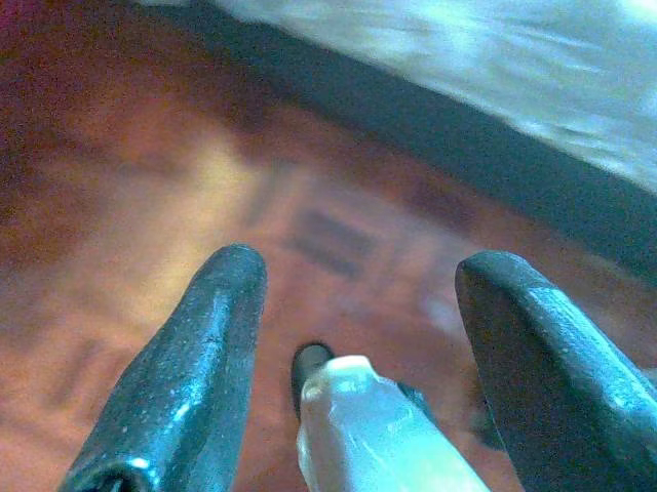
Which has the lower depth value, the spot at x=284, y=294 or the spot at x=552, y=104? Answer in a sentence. Comparing the spot at x=284, y=294 with the spot at x=552, y=104, the nearer to the camera is the spot at x=552, y=104.
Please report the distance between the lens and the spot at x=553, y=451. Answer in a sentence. In camera coordinates, the spot at x=553, y=451 has a depth of 6.4 centimetres.
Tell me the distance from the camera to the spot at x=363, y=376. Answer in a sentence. The estimated depth of the spot at x=363, y=376 from the camera is 30.1 centimetres.
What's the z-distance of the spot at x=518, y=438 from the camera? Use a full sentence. The distance between the camera and the spot at x=518, y=438 comes out to 7.4 centimetres.
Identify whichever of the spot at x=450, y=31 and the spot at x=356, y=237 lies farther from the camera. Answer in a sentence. Ranking the spot at x=450, y=31 and the spot at x=356, y=237 by depth, the farther comes out as the spot at x=356, y=237.
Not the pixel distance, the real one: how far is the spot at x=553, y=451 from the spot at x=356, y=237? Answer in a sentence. The 3D distance between the spot at x=553, y=451 and the spot at x=356, y=237 comes to 57.3 centimetres.
